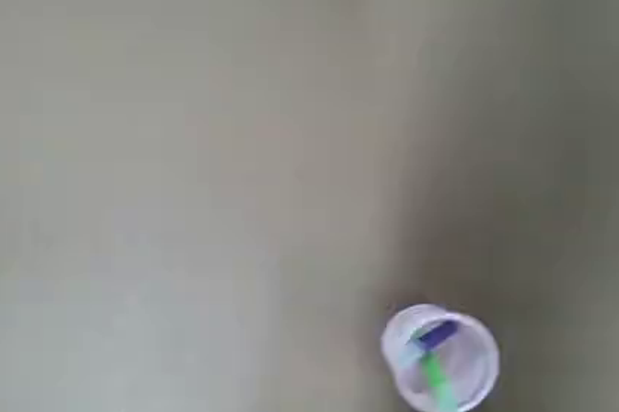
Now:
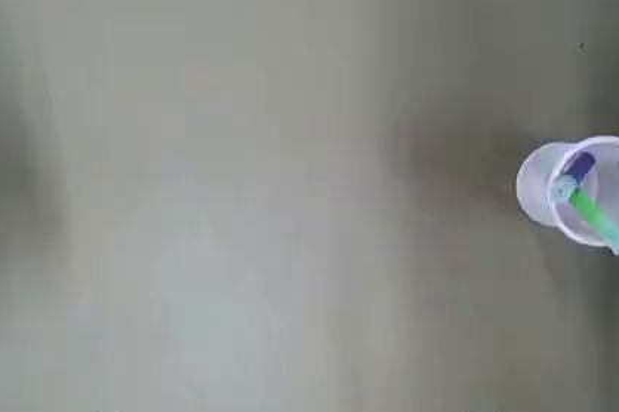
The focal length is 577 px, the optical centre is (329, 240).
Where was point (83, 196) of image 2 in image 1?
out of view
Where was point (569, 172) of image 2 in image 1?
[422, 338]
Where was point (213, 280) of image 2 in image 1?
[80, 369]
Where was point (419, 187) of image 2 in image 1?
[295, 320]
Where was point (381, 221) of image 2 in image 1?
[252, 344]
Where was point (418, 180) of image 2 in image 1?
[294, 312]
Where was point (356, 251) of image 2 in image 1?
[223, 368]
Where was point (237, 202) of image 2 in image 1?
[120, 298]
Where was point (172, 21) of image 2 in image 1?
[99, 123]
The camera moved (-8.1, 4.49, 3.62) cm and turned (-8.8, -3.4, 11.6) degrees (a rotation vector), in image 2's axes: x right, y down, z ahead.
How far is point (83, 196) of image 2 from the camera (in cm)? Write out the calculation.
In image 1: out of view, so can't triangulate
Depth ~ 56.5 cm
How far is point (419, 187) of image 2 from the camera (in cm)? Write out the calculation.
In image 1: (295, 320)
Lens distortion: small
Without the rotation = (295, 320) rotated by (8.8, 3.4, -11.6) degrees = (337, 233)
Shift in x = 337 - 419 = -82 px
Pixels from centre = 337 - 329 = 8 px
Depth = (focal length * move right - pixels from centre * move ahead) / shift = (577 * (-8.1) - 8 * 3.62) / (-82) = (-4673.7 - 28.96) / (-82) = -4702.66 / (-82) = 57.3 cm
